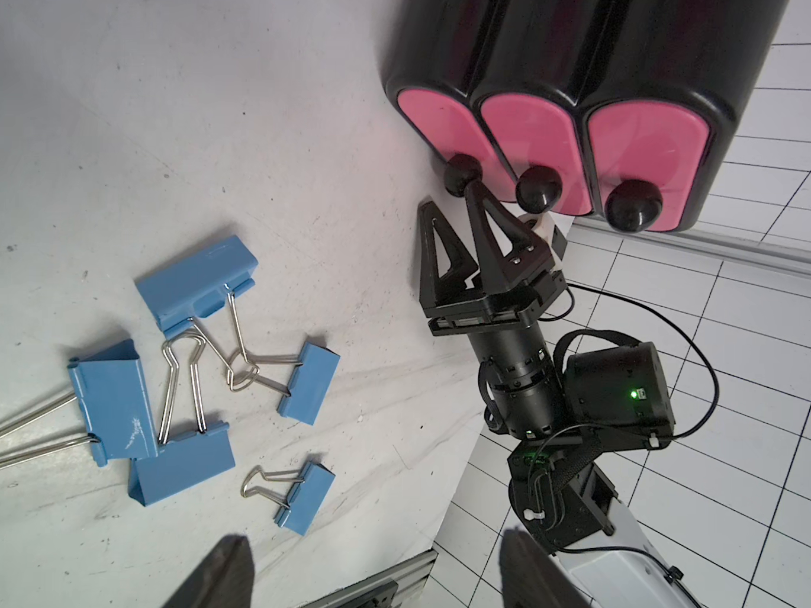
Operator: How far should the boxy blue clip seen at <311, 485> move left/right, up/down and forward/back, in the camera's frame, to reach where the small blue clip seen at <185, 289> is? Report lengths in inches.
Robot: left 1.6; up 5.6; back 5.8
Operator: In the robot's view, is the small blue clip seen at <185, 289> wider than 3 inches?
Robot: No.
